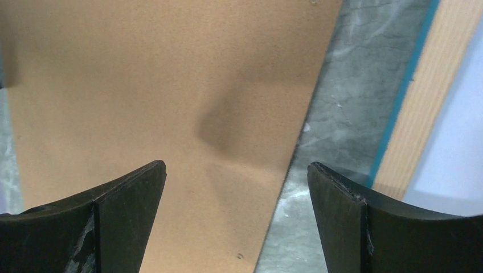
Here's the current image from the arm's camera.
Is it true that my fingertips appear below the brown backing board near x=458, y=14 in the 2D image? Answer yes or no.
yes
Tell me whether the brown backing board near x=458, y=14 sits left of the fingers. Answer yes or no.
no
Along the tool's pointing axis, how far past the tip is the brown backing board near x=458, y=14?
2.3 cm
